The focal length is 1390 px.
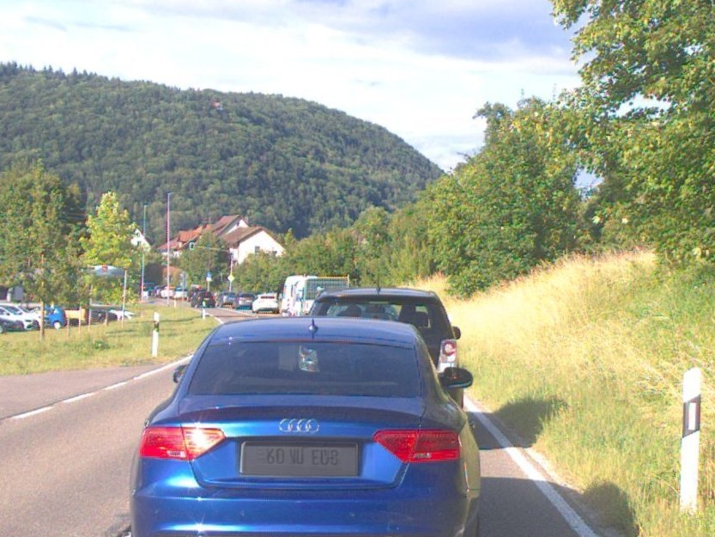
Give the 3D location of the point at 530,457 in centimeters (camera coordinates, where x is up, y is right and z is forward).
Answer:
(-178, 171, 1356)

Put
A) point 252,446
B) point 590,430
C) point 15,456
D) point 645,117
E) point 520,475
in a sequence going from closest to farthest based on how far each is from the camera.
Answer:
point 252,446 < point 520,475 < point 15,456 < point 590,430 < point 645,117

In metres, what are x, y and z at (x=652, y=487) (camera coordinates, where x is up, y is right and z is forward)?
(-1.61, 2.28, 10.57)

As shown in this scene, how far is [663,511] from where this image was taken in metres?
9.39

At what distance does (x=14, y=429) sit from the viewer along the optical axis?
628 inches

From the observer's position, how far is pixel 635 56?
2629 centimetres

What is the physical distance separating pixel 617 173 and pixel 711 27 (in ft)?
22.3

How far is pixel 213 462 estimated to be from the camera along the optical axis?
656cm

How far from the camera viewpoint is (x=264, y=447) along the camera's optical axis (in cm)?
665

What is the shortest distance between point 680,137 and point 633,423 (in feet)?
31.2

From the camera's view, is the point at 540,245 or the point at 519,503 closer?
the point at 519,503

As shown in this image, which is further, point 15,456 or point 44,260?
point 44,260

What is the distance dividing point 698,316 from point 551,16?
6.36 meters

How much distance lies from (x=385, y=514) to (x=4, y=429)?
1042 cm

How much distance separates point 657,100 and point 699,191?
250 centimetres

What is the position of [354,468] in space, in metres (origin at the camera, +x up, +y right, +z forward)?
(-0.92, -0.01, 6.70)

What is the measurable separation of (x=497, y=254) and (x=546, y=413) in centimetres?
4164

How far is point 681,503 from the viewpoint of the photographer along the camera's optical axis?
1011 cm

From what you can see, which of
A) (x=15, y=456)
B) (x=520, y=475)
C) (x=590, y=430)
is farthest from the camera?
(x=590, y=430)

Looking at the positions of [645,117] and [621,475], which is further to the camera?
[645,117]

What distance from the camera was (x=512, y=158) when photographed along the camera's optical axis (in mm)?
57217

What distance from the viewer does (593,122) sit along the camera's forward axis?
2704cm

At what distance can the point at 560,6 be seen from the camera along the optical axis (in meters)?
26.0
